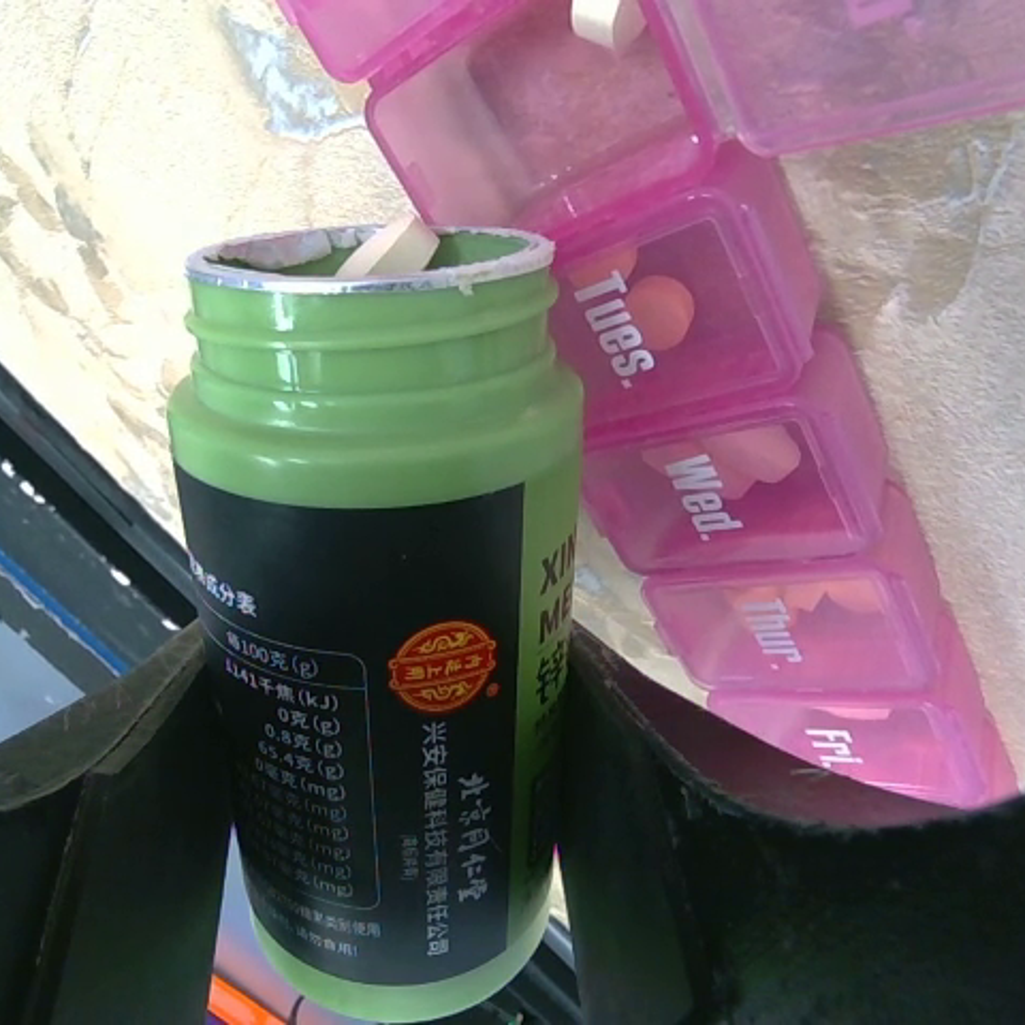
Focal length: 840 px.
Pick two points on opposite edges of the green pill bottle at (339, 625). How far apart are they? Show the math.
Physical size ≈ 4.4 cm
Endpoints: (203, 625), (569, 625)
Apparent size = 569 - 203 = 366 px
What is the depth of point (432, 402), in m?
0.08
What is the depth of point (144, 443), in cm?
22.7
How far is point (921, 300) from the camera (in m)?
0.11
